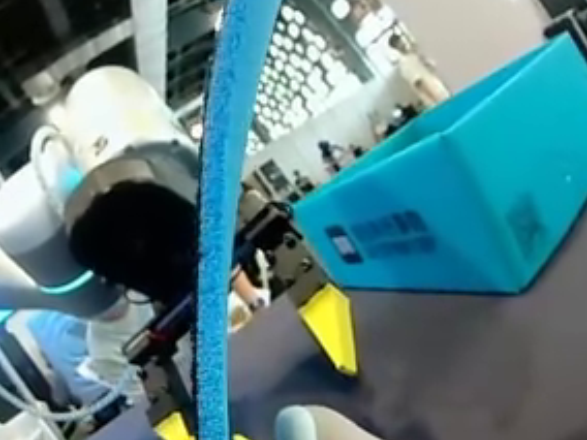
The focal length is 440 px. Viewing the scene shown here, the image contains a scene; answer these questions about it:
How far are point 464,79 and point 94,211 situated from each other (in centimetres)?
582.4

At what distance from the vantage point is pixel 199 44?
23.658 ft

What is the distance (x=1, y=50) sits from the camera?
15.012 feet

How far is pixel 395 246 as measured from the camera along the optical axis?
17.60 inches

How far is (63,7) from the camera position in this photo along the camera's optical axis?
4.738 meters

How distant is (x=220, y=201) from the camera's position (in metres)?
0.073

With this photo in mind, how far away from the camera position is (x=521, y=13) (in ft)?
13.854

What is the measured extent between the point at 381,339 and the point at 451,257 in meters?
0.107

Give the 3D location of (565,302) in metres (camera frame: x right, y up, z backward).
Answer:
(0.199, -0.051, -0.267)

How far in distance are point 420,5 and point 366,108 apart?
1949 mm

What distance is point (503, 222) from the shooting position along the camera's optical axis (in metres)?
0.313

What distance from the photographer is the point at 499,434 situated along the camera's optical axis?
0.202 metres

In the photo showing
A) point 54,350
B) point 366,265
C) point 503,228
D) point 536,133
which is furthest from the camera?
point 54,350

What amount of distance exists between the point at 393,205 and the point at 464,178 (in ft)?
0.334

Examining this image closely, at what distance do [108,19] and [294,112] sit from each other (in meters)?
3.504

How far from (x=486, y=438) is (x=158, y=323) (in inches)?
8.19

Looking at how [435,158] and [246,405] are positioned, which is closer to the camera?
[435,158]

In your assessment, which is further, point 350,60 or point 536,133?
point 350,60

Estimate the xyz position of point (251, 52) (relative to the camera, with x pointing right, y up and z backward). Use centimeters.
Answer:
(-0.6, 2.8, -6.8)

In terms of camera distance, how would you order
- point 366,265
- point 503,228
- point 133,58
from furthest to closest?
point 133,58, point 366,265, point 503,228

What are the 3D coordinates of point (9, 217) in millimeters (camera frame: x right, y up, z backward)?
(-247, 9, -325)

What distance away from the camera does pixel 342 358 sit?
0.189 metres

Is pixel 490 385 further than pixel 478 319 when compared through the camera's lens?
No
